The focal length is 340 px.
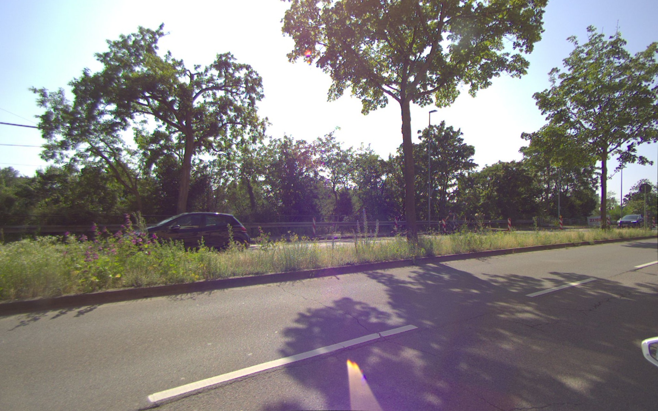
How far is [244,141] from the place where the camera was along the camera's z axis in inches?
903

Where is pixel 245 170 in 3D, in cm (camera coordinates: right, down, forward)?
(-571, -242, 2253)

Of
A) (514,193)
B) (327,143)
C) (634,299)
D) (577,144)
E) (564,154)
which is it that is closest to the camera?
(634,299)

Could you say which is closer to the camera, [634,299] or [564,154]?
[634,299]

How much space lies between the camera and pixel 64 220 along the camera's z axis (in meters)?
15.4

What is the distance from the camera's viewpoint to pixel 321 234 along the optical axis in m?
22.3

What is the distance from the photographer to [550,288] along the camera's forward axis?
6.45 meters

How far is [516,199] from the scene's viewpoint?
41750 mm

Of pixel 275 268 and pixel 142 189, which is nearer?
pixel 275 268

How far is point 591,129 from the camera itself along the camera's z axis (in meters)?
17.5

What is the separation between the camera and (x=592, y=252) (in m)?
12.0

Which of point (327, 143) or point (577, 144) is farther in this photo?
point (327, 143)

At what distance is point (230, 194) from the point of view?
25.7 m

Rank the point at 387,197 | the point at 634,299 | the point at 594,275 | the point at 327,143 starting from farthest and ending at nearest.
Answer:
the point at 387,197 → the point at 327,143 → the point at 594,275 → the point at 634,299

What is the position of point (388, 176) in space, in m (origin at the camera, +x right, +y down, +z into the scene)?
(5.22, -2.73, 30.85)

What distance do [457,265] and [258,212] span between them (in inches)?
577

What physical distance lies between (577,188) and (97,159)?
6295 centimetres

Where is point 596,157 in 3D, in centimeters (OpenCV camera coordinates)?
(1710, -311, 2174)

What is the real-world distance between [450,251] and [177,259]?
7690mm

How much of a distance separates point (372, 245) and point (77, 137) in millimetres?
15000

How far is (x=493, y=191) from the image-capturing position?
3774cm

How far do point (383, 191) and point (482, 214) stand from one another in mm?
14649

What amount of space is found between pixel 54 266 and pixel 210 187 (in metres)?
17.6
